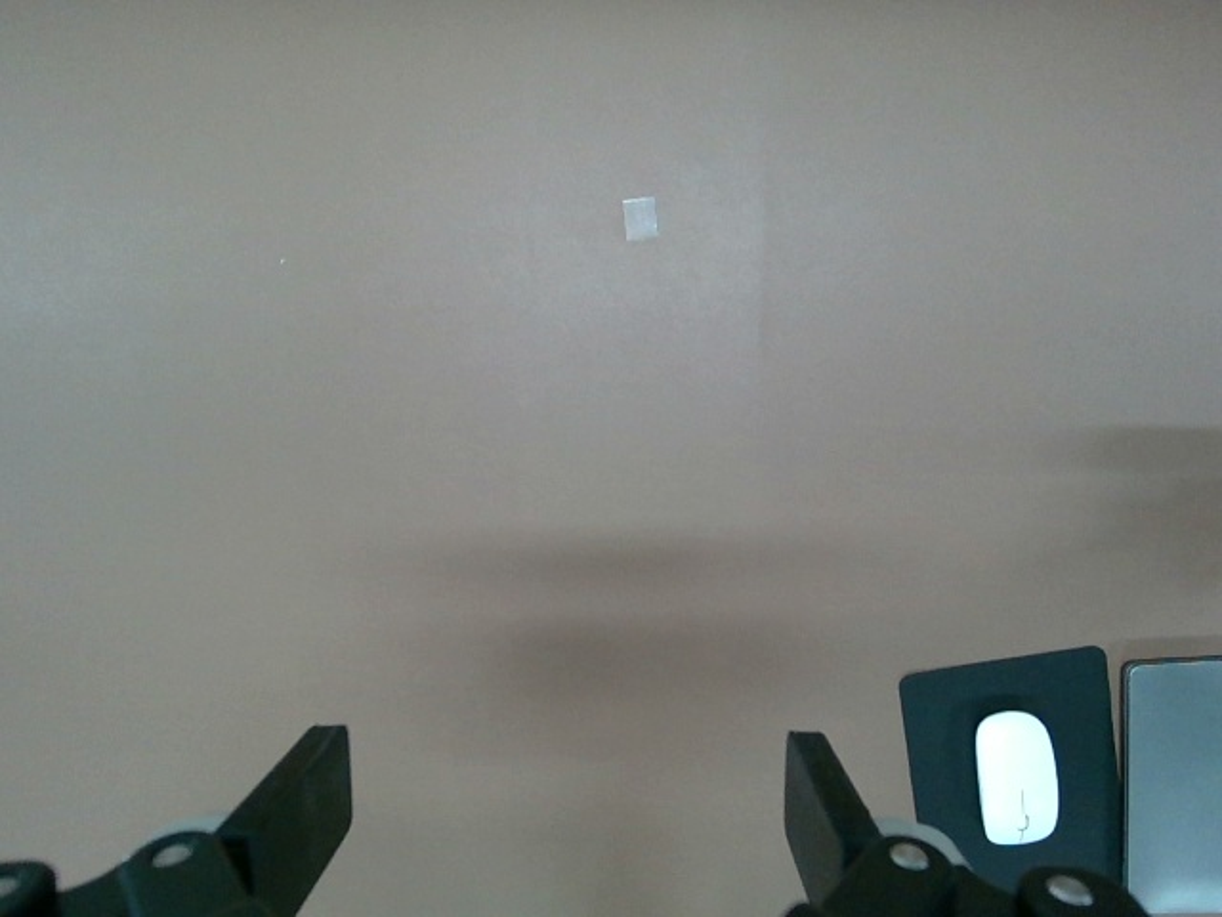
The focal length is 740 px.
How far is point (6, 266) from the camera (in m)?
0.582
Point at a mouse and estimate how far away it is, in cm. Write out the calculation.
Position in the image: (1016, 759)
Edges: (1011, 710), (1023, 843)
Span in the image = √((1023 − 1011)² + (843 − 710)²) = 134 px
Real span ≈ 10.5 cm
Depth = focal length × real span / span in the image = 740 × 10.5 / 134 = 58.0 cm
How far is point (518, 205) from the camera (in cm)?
55.7
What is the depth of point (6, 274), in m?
0.583
